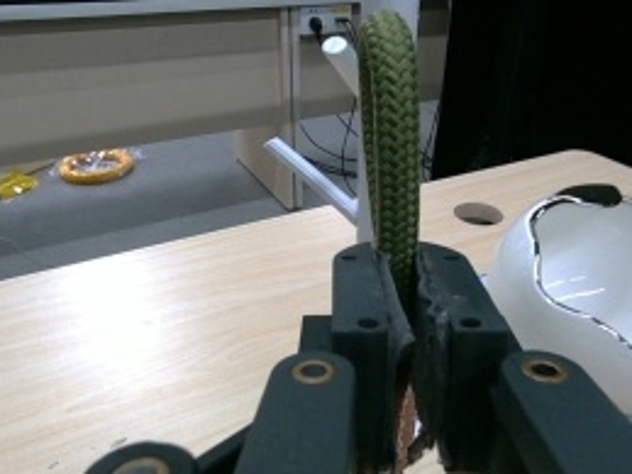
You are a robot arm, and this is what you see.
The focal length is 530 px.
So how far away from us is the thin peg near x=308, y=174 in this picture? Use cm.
It's 23.0 centimetres away.

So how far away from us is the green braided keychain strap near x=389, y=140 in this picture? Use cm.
It's 9.5 centimetres away.

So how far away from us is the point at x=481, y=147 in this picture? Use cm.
It's 154.1 centimetres away.

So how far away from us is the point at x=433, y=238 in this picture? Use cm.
It's 48.6 centimetres away.

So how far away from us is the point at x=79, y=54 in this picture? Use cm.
It's 144.5 centimetres away.

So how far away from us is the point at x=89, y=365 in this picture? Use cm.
It's 34.8 centimetres away.

